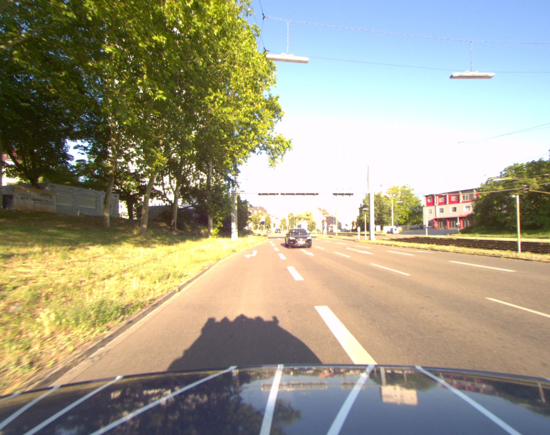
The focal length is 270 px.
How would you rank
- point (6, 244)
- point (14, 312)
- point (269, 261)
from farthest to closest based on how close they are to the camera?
point (269, 261), point (6, 244), point (14, 312)

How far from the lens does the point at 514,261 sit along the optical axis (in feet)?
39.5

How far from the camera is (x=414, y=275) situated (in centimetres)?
898

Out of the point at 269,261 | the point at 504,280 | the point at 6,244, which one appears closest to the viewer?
the point at 504,280

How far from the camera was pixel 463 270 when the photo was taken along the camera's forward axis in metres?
9.68

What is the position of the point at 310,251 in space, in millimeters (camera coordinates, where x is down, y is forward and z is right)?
(2467, 19422, 2582)

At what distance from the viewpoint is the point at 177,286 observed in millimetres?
7856

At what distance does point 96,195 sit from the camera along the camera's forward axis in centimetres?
2807

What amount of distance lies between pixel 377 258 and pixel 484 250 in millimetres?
9296

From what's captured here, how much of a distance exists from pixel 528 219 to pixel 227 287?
167 feet

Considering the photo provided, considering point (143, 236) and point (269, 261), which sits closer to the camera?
point (269, 261)

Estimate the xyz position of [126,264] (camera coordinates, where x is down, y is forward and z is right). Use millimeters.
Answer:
(1956, 11201, -6157)

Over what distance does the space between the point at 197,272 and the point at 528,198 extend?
175 ft

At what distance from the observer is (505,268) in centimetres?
995

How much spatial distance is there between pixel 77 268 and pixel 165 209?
1176 inches

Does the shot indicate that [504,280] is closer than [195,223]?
Yes

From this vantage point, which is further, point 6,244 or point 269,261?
point 269,261

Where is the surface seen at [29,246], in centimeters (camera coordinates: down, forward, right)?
(110, 1015, -913)

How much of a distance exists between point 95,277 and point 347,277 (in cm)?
821

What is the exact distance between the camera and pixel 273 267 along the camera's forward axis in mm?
11875

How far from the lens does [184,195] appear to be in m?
39.0

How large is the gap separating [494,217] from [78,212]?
66.1 meters

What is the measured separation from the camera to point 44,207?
74.0 feet
